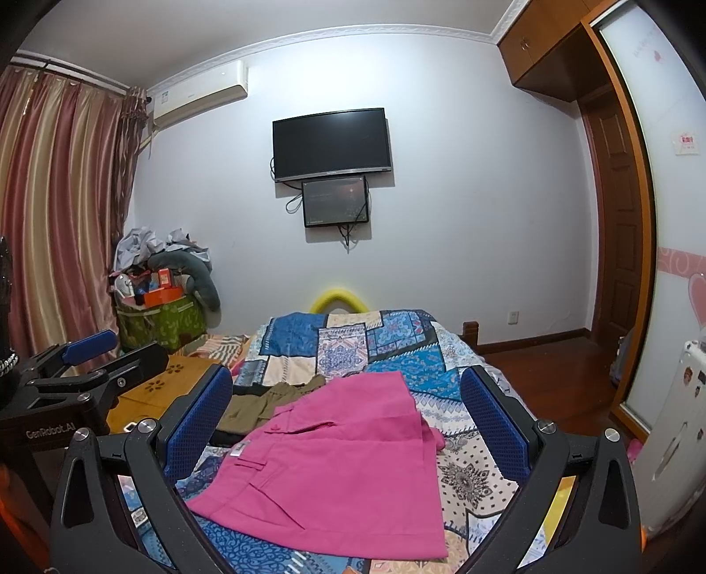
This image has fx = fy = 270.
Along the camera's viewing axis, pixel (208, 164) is 1.7 metres out.
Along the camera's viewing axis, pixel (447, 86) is 1.4 metres out.
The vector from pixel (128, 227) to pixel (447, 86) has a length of 2.7 metres.
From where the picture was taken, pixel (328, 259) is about 1.7 metres away.
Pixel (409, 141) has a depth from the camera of 1.5 metres.
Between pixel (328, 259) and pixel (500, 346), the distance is 1.4 metres.
